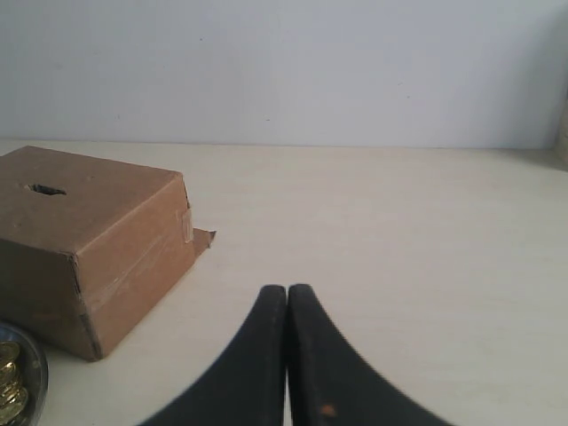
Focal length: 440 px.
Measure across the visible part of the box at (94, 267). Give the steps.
Real size ≈ 17.2 cm
Edge pixels: (79, 356), (113, 160)
Apparent size = √((113 - 79)² + (356 - 160)²) = 199 px
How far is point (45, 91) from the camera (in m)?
0.704
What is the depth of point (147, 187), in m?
0.367
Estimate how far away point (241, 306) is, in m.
0.392
